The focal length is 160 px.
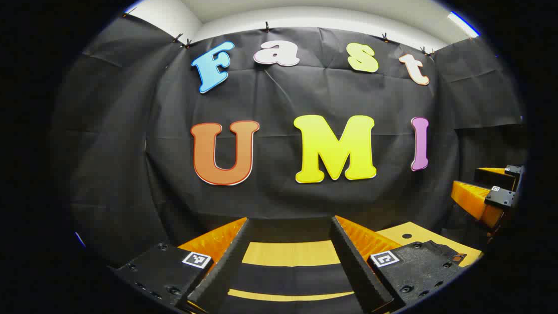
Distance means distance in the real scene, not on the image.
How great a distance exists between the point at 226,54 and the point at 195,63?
0.18m

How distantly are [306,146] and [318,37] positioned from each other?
2.208ft

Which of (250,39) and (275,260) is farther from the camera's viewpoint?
(250,39)

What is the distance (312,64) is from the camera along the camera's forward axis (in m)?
0.60

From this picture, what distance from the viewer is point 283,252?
57.2 cm

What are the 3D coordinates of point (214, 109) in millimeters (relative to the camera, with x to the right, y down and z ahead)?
(-280, -229, 623)

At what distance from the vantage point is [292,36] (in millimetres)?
612

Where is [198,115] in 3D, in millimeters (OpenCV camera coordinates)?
(-360, -205, 626)

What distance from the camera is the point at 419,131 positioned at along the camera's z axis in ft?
1.77

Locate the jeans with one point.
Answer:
(289, 277)

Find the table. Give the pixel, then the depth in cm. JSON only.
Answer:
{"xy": [415, 234], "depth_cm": 47.3}

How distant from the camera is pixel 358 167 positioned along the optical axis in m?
0.57

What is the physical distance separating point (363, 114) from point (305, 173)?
371 millimetres

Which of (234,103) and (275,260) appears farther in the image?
(234,103)

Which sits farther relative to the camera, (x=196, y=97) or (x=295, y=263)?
(x=196, y=97)

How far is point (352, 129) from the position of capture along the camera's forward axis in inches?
22.82

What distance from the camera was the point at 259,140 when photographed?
604 mm

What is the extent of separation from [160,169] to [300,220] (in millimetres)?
692

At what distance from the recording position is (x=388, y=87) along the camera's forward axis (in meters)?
0.56
